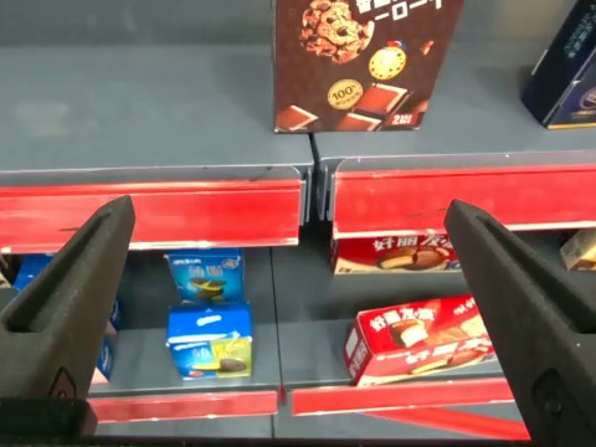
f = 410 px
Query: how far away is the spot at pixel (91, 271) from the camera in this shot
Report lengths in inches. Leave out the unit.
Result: 3.4
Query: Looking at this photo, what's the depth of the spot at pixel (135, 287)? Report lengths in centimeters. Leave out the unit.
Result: 61.0
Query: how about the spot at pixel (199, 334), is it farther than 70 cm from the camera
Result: No.
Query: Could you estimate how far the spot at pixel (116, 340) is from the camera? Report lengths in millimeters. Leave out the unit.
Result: 558
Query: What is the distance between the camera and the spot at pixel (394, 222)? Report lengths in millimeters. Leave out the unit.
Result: 248
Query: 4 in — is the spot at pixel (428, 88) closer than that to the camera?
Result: No.
